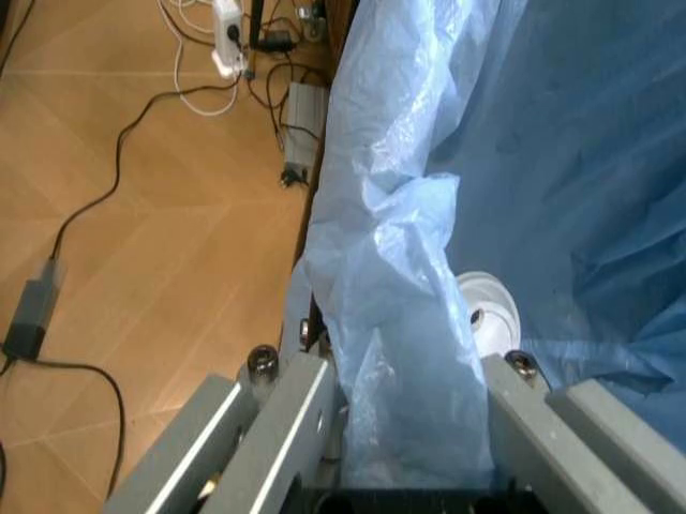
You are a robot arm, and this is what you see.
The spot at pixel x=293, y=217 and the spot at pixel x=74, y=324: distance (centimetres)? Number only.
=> 54.6
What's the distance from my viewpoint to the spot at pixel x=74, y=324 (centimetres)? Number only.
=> 76.6
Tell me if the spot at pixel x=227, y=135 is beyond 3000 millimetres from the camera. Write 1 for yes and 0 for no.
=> 0
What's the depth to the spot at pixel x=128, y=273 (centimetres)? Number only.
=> 83.3
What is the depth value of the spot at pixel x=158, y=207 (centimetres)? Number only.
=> 91.3
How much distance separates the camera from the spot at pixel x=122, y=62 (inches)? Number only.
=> 42.0
